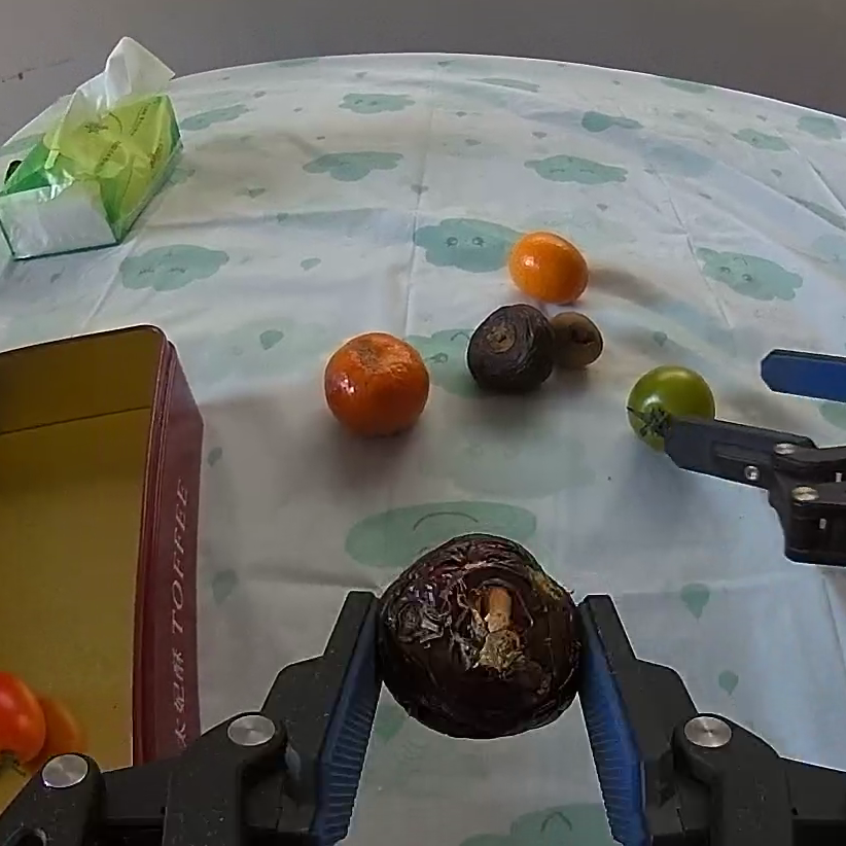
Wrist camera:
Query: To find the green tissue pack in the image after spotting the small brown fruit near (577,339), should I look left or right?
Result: left
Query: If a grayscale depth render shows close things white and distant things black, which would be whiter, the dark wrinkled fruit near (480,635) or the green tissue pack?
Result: the dark wrinkled fruit
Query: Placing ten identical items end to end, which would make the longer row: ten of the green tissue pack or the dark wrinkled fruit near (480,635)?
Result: the green tissue pack
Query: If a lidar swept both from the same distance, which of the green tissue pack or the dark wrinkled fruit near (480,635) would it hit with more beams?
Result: the green tissue pack
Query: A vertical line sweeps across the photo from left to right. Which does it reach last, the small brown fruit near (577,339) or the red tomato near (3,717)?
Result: the small brown fruit
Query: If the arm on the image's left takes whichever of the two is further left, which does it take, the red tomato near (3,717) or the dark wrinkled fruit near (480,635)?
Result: the red tomato
